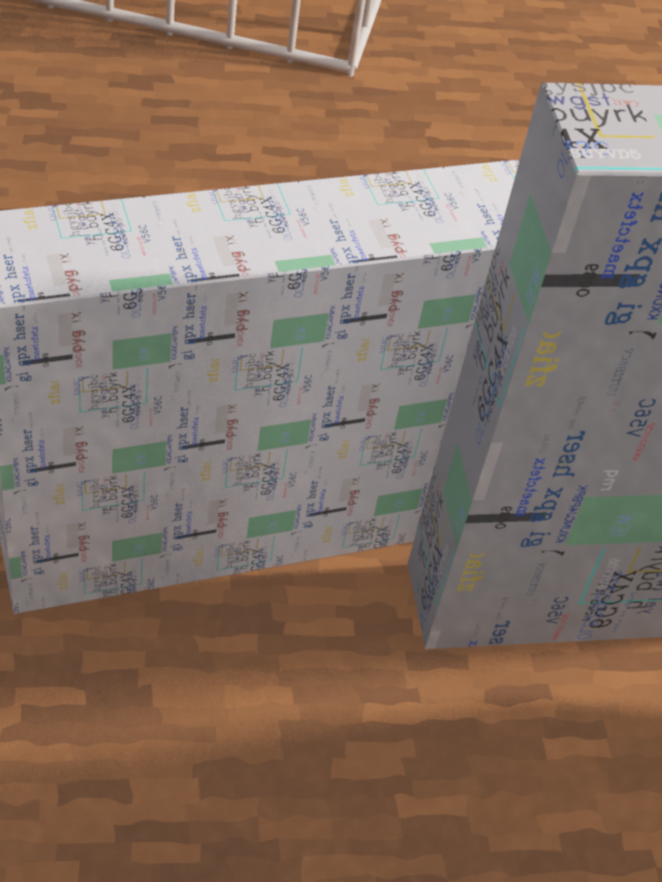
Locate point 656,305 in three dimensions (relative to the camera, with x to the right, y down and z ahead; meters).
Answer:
(0.120, -0.050, 0.505)

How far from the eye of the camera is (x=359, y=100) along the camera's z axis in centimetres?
96.7

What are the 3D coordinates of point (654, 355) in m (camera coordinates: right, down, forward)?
(0.125, -0.033, 0.526)

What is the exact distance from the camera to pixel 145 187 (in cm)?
87.6

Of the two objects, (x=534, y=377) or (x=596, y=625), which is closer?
(x=534, y=377)

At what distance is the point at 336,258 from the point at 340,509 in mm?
165

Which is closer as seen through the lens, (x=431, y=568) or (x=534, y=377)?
(x=534, y=377)

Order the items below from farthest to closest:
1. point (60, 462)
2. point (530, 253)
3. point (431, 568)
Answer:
point (431, 568) > point (60, 462) > point (530, 253)

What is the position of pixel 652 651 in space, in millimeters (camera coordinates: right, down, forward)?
(162, 106, 687)

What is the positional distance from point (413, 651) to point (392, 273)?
0.207 m

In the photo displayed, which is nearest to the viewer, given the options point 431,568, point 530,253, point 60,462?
point 530,253

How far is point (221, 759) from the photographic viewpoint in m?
0.619

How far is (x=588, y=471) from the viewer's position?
1.894 ft

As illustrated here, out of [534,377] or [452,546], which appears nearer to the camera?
[534,377]

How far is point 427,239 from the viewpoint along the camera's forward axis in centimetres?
56.0

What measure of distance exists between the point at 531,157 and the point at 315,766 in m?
0.293

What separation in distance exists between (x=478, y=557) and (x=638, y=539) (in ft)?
0.243

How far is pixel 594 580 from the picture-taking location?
0.643 m

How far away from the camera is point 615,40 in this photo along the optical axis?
1061 millimetres

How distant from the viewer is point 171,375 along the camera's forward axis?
1.841 feet

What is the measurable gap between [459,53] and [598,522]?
528 millimetres

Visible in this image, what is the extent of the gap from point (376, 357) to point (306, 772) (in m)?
0.191

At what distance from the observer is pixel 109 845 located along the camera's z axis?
0.586 metres
